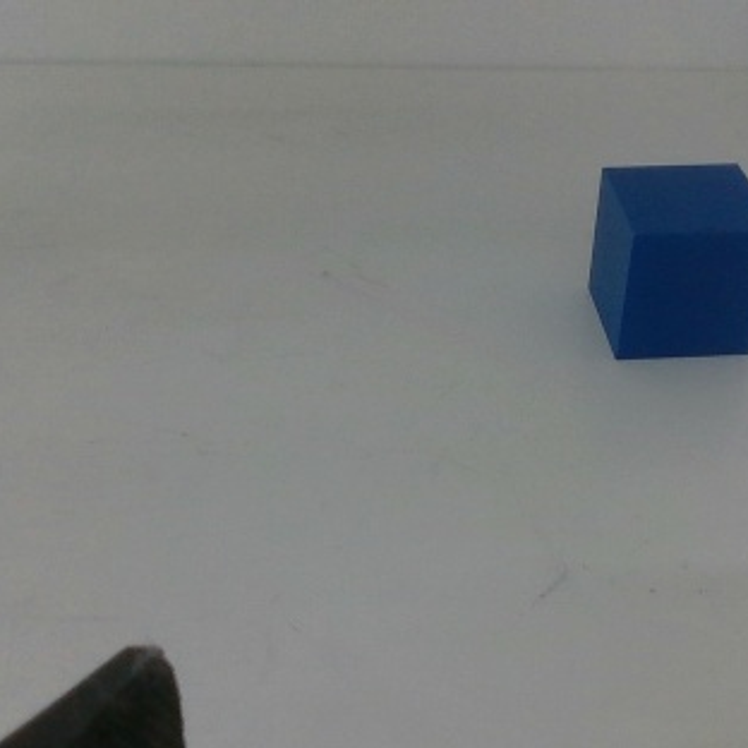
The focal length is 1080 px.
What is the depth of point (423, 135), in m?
0.537
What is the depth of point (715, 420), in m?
0.361
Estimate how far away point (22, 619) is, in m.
0.287
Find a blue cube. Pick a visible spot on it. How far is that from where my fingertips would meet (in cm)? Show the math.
Where the fingertips would meet: at (508, 729), depth ≈ 11.9 cm
Blue cube: at (684, 252), depth ≈ 35.7 cm
Ahead = object depth - fingertip depth = 35.7 - 11.9 = 23.8 cm
Right of the fingertips ≈ 7.2 cm
Down from the fingertips ≈ -9.3 cm
Total distance = sqrt(ahead^2 + right^2 + down^2) = sqrt(23.8^2 + 7.2^2 + (-9.3)^2) = 26.5 cm
